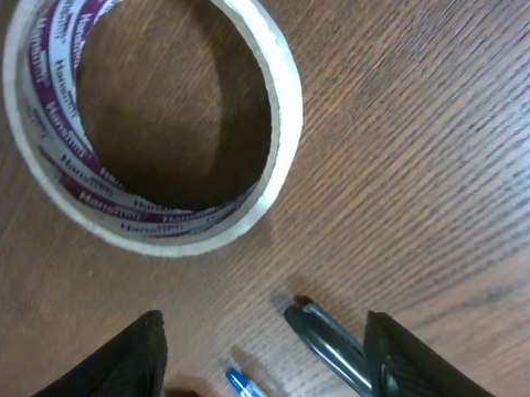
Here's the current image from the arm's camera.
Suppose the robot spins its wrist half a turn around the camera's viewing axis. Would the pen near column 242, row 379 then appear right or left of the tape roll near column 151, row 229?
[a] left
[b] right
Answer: [a] left
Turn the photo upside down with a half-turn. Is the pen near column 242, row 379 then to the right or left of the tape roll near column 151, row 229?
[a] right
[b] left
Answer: [b] left
